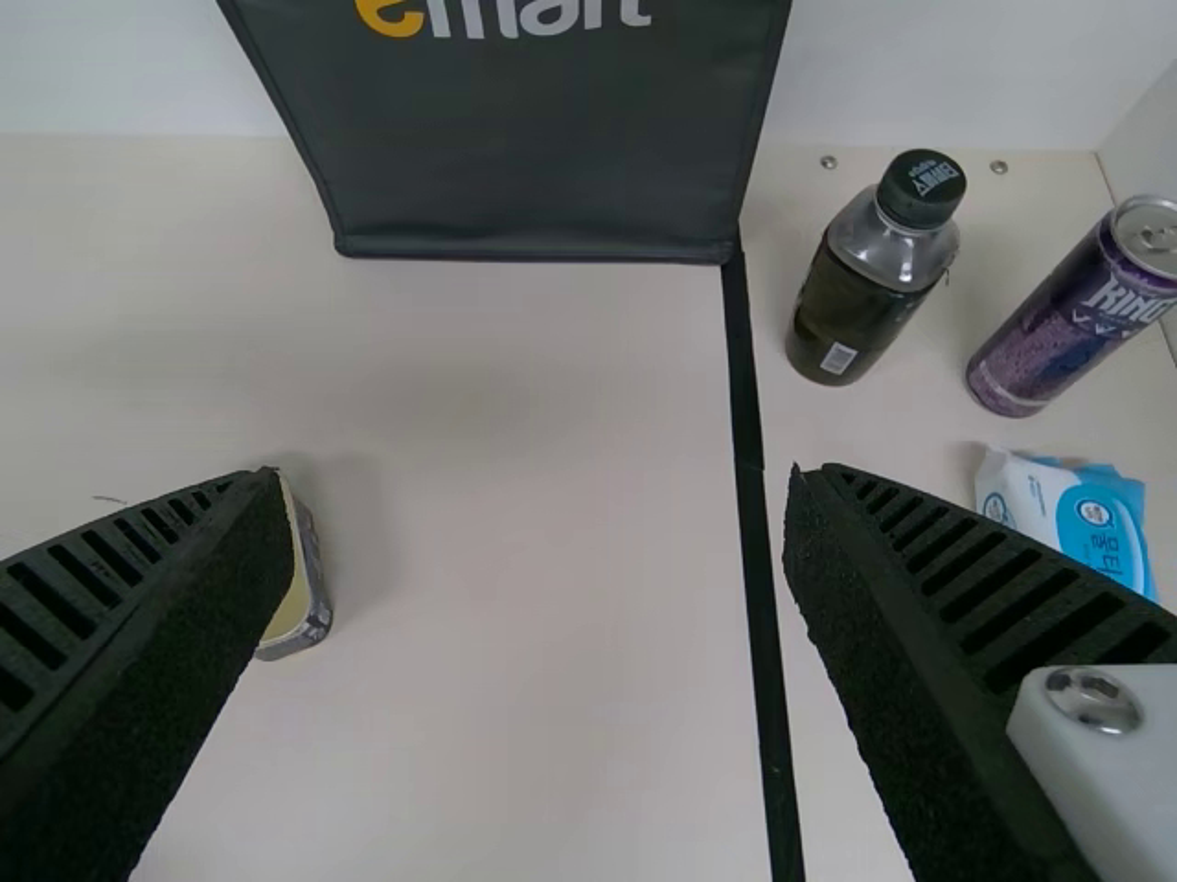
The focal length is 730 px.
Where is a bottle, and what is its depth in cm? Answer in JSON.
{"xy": [872, 276], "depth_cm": 40.4}
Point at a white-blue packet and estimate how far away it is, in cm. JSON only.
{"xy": [1065, 522], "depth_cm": 42.2}
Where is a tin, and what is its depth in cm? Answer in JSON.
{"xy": [304, 598], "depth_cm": 40.3}
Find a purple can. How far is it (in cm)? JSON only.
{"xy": [1076, 315], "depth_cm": 40.4}
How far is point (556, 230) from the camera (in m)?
0.529
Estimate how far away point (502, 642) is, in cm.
42.7
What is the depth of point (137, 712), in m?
0.073
